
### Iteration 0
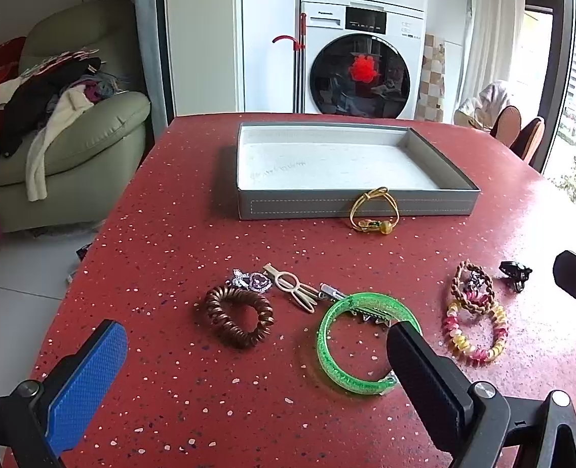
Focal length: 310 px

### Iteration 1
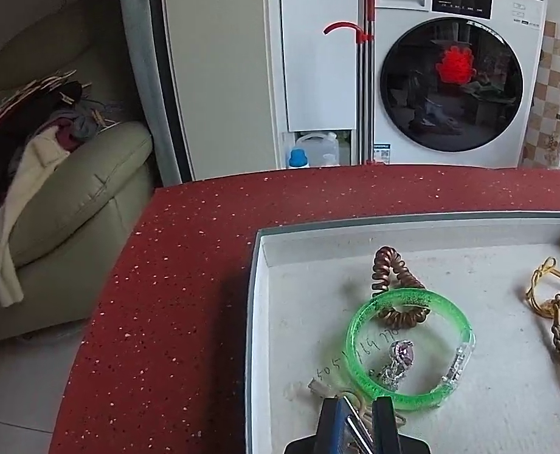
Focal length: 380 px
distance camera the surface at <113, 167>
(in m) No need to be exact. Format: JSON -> {"result_m": 0.82}
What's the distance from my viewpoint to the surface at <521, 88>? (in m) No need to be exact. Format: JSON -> {"result_m": 1.05}
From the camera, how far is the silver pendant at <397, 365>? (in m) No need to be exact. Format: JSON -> {"result_m": 0.19}
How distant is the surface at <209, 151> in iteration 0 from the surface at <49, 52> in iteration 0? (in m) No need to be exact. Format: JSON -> {"result_m": 1.49}
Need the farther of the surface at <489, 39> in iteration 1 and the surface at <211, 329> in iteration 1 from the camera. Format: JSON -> {"result": "surface at <489, 39> in iteration 1"}
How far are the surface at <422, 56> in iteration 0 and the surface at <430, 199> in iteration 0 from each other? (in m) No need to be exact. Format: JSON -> {"result_m": 1.32}
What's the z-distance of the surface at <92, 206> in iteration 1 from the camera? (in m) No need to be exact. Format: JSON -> {"result_m": 0.76}
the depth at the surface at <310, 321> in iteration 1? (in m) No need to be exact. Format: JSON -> {"result_m": 0.24}
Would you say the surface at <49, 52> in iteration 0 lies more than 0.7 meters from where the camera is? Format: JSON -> {"result": true}
